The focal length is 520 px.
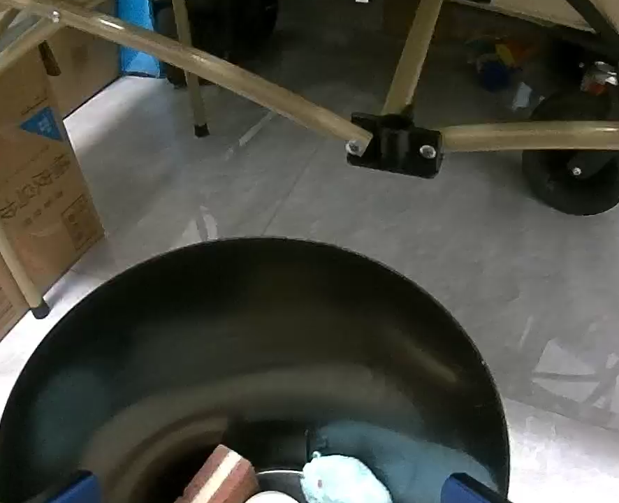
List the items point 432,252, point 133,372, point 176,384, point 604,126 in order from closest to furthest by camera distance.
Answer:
1. point 604,126
2. point 133,372
3. point 176,384
4. point 432,252

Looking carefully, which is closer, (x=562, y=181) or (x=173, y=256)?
(x=173, y=256)

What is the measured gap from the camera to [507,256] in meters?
0.658

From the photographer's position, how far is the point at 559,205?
0.708m

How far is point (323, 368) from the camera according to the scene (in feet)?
1.084

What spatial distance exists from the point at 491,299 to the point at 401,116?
0.395m

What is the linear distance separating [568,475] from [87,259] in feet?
2.122

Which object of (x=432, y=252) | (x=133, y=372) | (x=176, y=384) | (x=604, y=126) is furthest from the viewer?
(x=432, y=252)

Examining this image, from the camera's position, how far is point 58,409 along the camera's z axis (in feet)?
0.769

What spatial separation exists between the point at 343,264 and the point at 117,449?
186 millimetres

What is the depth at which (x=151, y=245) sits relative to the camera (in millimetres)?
684

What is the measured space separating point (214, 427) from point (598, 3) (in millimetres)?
694

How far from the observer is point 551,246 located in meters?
0.673

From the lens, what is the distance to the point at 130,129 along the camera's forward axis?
0.915m

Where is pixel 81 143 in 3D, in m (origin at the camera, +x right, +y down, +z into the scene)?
(-0.417, -0.216, 0.894)

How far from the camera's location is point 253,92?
269 millimetres

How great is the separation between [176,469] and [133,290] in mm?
186

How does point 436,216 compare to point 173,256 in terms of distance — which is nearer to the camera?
point 173,256

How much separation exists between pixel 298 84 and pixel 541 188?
513 millimetres

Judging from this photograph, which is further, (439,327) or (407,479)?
(407,479)

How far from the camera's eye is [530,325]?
576mm

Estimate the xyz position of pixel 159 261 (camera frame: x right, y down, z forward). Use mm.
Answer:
(-77, 4, 261)

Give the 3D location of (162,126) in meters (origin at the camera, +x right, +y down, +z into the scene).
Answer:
(-0.262, -0.237, 0.911)
